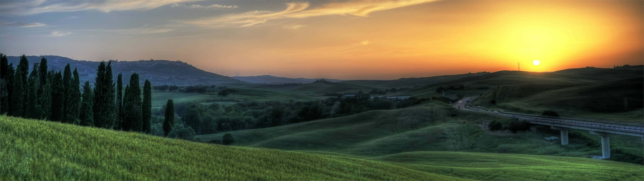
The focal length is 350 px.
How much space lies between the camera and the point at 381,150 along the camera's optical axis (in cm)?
7288

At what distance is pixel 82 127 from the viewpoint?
57.5ft

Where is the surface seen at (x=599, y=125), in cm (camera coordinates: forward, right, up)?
(6400, 5045, -635)

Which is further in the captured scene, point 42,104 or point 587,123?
point 587,123

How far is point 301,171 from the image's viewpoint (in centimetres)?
1633

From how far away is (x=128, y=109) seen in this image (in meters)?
61.2

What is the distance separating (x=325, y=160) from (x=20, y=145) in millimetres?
14031

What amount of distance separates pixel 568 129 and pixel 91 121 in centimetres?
8522

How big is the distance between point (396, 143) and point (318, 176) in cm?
6539

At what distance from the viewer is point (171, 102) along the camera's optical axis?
76812 mm

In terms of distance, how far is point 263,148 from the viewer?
24234 mm

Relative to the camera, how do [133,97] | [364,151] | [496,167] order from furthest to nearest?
1. [364,151]
2. [133,97]
3. [496,167]

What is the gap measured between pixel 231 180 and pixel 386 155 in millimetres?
49054

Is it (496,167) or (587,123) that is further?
(587,123)

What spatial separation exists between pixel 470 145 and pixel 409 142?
42.1ft

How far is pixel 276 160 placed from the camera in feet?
58.3

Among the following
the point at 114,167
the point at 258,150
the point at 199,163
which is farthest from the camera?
the point at 258,150

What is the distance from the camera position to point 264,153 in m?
19.4

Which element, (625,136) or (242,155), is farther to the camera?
(625,136)

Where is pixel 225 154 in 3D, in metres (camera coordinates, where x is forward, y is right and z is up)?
(17.08, -4.65, -3.12)

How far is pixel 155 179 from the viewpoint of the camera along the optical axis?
1061 centimetres

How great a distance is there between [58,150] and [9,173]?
2571mm

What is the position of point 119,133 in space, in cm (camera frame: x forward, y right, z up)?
(1786, -1025, -219)
